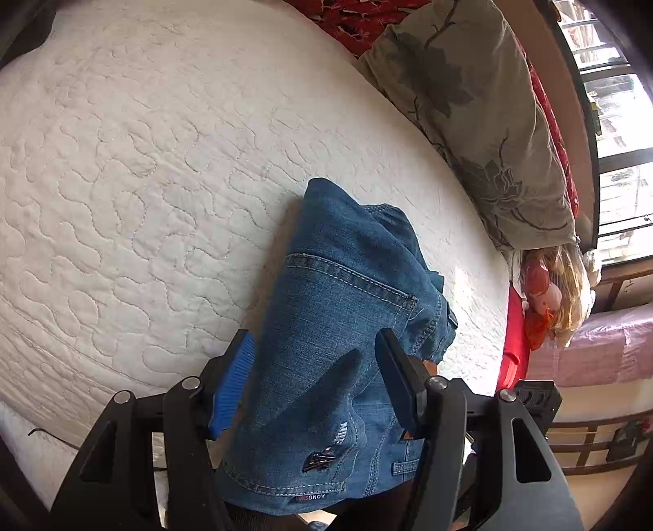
Quick check: how far is the surface at x=380, y=195 from the surface at x=187, y=150 (centimeters)? Digits only. 19.3
Work out how far the surface at x=386, y=70 is from the camera's viewpoint. (Unit: centimeters) Digits only. 30.4
What is the depth value of the surface at x=363, y=156 (centimeters)? Digits only. 24.2
If I'm looking through this camera, how far away is the surface at x=395, y=193 (centimeters)? Digits only. 27.1
What depth would a depth sensor at the camera report for the surface at x=443, y=87 (centimeters)? Digits only. 30.0
Where along the depth axis is the surface at x=380, y=195, counting from the camera (centimeters)? Digits only. 25.3
Estimate depth: the surface at x=187, y=150. (Unit: centimeters) Digits only. 13.6
Taking depth into account, what's the distance between the surface at x=386, y=70 and the surface at x=351, y=272 (centimeters)? Digits only. 37.9
